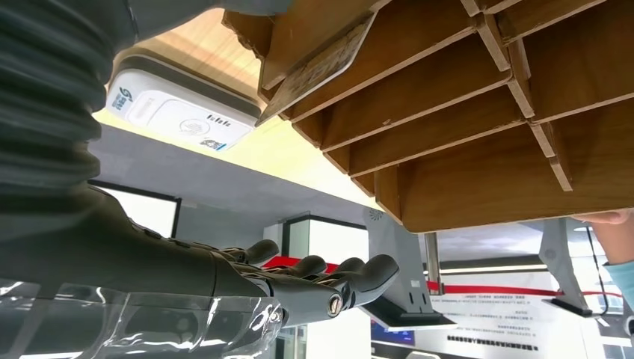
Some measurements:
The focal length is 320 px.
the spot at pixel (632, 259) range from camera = 24.1 in
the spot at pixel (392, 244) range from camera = 60.3 in
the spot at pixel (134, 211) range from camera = 116.4 in
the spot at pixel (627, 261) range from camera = 24.3 in
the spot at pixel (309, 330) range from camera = 132.0 in
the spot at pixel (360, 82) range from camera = 5.7 in
